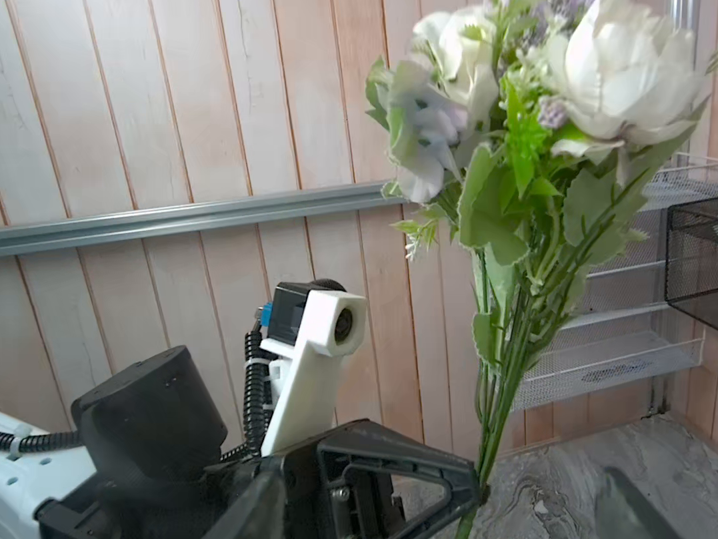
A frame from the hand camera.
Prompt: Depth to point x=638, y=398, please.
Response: Somewhere near 0.763 meters.

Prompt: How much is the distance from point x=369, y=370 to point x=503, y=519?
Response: About 0.276 meters, straight-line.

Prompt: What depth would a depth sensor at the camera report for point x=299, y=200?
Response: Roughly 0.617 meters.

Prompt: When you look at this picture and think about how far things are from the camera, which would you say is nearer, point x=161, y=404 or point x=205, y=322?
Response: The closer one is point x=161, y=404.

